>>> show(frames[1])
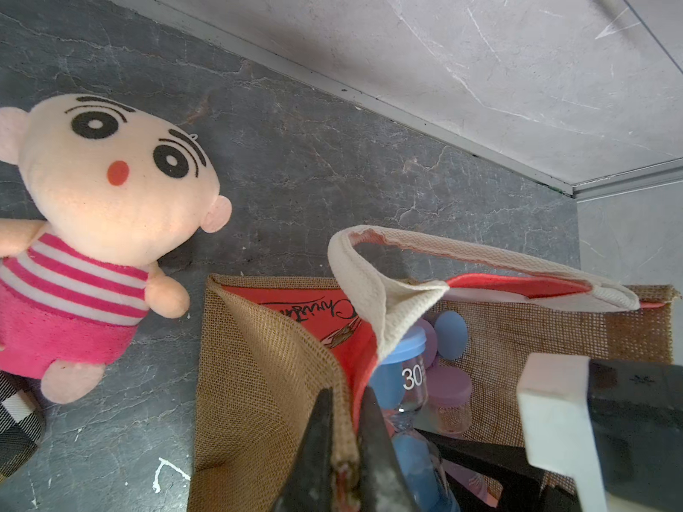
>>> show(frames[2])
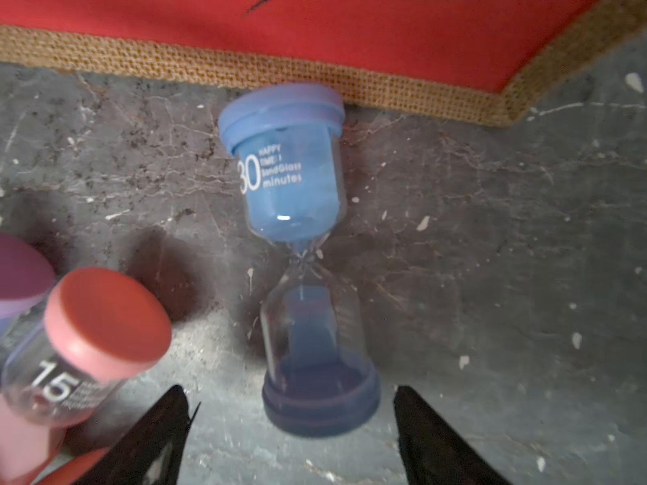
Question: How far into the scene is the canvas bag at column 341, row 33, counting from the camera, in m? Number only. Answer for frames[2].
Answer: 0.102

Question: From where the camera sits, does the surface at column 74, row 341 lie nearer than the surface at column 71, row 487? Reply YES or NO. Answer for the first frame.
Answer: YES

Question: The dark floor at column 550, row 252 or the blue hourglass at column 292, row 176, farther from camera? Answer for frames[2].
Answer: dark floor

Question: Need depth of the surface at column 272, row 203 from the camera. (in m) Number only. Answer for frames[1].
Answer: 0.308

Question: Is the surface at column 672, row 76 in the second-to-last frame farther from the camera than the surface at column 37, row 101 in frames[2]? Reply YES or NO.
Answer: YES

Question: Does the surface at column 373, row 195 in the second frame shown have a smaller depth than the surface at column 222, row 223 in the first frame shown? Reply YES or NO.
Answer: YES

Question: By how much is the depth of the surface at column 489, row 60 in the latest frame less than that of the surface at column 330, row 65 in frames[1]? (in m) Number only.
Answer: 0.226

